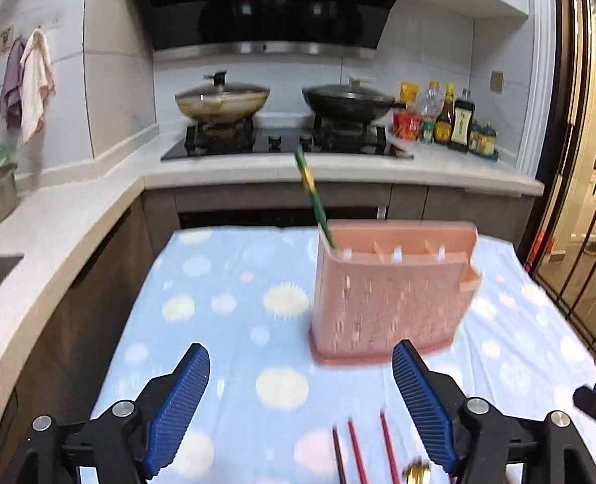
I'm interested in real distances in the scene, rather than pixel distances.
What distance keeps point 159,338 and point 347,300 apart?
235 millimetres

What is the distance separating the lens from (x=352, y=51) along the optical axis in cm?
108.9

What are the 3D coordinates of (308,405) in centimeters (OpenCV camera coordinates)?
(1.1, 16.4, 28.2)

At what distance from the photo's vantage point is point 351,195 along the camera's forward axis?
2.760 ft

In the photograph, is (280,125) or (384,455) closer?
(384,455)

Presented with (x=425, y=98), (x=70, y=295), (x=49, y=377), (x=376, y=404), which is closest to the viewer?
(x=376, y=404)

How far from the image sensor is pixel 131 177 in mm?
702

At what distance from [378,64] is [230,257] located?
1.153m

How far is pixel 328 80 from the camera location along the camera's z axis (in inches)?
47.14

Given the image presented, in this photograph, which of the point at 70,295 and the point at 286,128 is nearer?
the point at 70,295

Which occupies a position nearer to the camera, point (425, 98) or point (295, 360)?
point (295, 360)

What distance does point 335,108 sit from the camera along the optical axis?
0.939 meters

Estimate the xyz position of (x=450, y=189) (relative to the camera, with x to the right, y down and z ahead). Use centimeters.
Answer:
(46.5, -16.6, 86.4)

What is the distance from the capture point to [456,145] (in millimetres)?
1110

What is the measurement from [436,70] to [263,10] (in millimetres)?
827

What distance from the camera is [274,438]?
0.247 meters

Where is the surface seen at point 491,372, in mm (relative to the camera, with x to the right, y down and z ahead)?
(243, 159, 308)

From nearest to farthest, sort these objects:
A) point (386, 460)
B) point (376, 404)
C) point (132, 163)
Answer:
point (386, 460), point (376, 404), point (132, 163)

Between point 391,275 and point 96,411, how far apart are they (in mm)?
335

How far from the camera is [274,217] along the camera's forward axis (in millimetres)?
853

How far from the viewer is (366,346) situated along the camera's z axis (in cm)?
31.6

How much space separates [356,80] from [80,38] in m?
0.848

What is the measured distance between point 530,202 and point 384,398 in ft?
3.468
